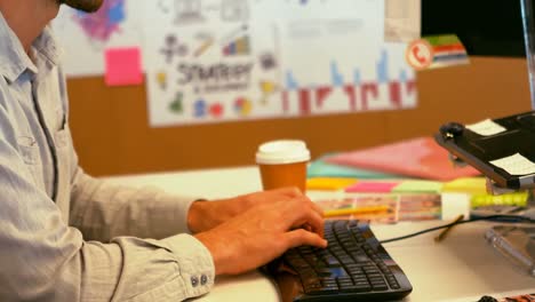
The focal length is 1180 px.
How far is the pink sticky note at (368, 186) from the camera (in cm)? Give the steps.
Opposite edges: (348, 186), (394, 187)
Actual size ~ 6.0 cm
Size in pixels = sqrt((394 - 348)**2 + (187 - 186)**2) = 46 px
Depth = focal length * actual size / size in pixels = 1180 * 6.0 / 46 = 153.9 cm
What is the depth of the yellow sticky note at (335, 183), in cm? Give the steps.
Opposite edges: (306, 182), (356, 182)
Actual size ~ 6.6 cm
Size in pixels = 356 - 306 = 50 px
Depth = focal length * actual size / size in pixels = 1180 * 6.6 / 50 = 155.8 cm
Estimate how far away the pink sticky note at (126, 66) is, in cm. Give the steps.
Opposite edges: (104, 66), (142, 66)
Actual size ~ 7.6 cm
Size in pixels = 142 - 104 = 38 px
Depth = focal length * actual size / size in pixels = 1180 * 7.6 / 38 = 236.0 cm
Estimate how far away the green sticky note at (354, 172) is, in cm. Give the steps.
Opposite edges: (307, 173), (401, 176)
Actual size ~ 13.0 cm
Size in pixels = sqrt((401 - 307)**2 + (176 - 173)**2) = 94 px
Depth = focal length * actual size / size in pixels = 1180 * 13.0 / 94 = 163.2 cm
